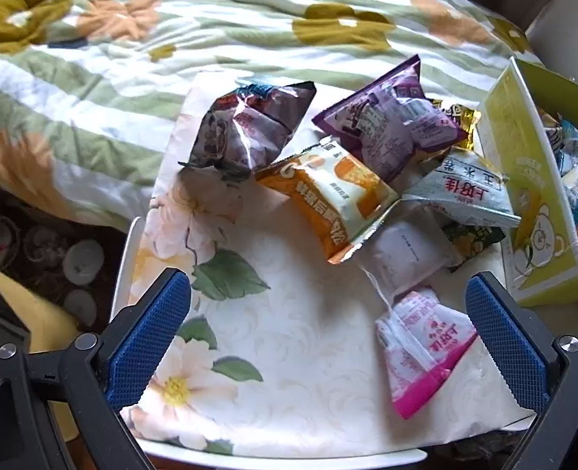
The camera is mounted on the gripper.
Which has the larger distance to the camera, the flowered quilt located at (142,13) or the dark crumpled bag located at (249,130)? flowered quilt
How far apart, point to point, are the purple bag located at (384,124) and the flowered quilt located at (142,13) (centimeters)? 79.1
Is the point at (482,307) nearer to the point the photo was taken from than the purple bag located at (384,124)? yes
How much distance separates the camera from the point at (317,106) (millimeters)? 393
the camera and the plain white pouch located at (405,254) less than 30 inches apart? yes
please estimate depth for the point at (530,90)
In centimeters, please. 35.1
